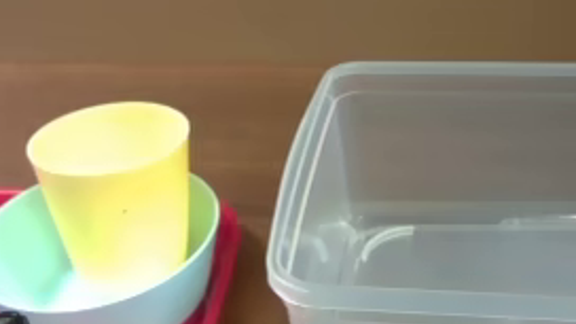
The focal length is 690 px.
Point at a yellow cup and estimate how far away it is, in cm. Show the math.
Position in the image: (106, 151)
Edge pixels: (105, 282), (108, 104)
Size in the image = sqrt((108 - 105)**2 + (282 - 104)**2) = 178 px
Actual size ~ 9.0 cm
Depth = focal length * actual size / size in the image = 690 * 9.0 / 178 = 34.9 cm
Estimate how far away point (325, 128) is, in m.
0.33
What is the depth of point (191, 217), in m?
0.36
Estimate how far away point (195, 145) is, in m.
0.51
